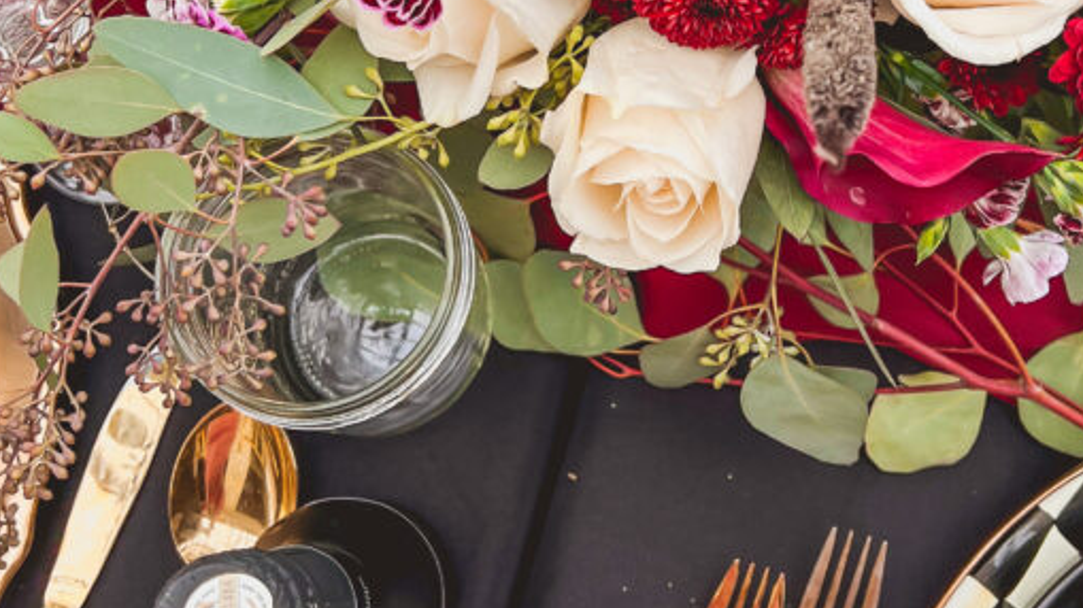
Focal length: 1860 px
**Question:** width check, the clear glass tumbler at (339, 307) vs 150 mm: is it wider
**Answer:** no

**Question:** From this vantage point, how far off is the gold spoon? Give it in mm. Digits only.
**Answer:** 563

